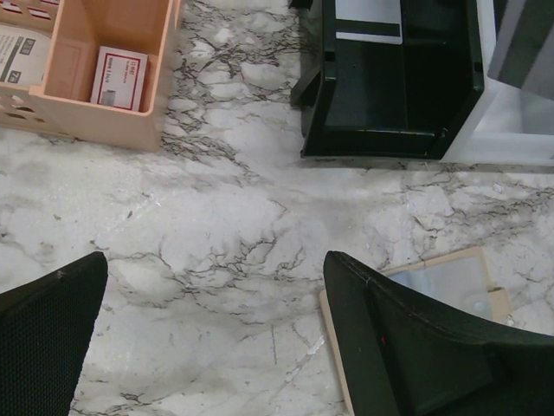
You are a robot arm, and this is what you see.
I want to know how far the small box located at (121, 64) is from the camera. In inches, please.

~11.5 in.

How far is the small box located at (121, 64) laterally from where the fingertips are? In inches, please.

Left 3.1 in.

